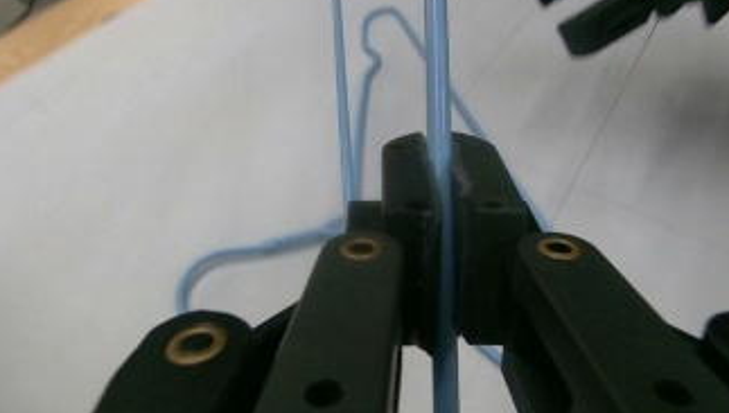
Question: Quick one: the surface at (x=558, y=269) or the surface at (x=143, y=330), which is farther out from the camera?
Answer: the surface at (x=143, y=330)

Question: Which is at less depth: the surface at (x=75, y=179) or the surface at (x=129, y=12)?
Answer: the surface at (x=75, y=179)

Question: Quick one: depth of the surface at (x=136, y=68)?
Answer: 14.9 inches

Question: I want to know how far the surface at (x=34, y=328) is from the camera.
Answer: 9.9 inches

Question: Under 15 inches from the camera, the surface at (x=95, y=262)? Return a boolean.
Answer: true

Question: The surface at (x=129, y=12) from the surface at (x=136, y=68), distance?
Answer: 3.2 inches

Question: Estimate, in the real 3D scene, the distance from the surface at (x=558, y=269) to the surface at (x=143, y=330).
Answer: 9.0 inches

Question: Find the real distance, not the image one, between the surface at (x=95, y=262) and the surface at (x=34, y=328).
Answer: 1.6 inches

